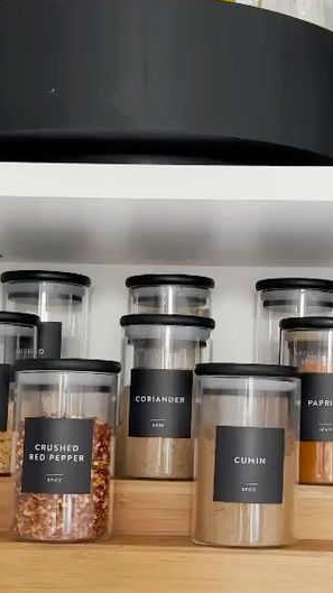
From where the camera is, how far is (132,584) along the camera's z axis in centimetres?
80

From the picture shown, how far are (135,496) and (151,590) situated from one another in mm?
108

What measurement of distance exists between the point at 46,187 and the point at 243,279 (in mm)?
371

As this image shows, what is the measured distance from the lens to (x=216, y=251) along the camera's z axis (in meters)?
1.01

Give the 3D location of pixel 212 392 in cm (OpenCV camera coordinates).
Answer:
(4, 8, 84)

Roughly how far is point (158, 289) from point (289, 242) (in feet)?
0.49

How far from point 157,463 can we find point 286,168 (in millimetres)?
308

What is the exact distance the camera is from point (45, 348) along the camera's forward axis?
1.01 m

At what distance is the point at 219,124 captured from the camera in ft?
2.50

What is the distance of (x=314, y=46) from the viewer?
2.60 ft

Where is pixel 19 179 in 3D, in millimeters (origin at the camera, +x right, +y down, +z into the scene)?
(-115, -92, 788)

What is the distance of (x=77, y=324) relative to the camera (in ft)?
3.47

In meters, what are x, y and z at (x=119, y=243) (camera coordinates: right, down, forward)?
(-0.05, -0.05, 0.99)

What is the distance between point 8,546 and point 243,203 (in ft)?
1.12

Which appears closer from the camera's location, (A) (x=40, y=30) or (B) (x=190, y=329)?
(A) (x=40, y=30)

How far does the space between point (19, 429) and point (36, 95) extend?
28 centimetres

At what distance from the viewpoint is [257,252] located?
39.6 inches

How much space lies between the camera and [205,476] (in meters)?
0.82

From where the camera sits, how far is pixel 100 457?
85 centimetres

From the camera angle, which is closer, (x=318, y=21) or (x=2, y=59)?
(x=2, y=59)

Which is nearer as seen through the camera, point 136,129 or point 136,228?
point 136,129
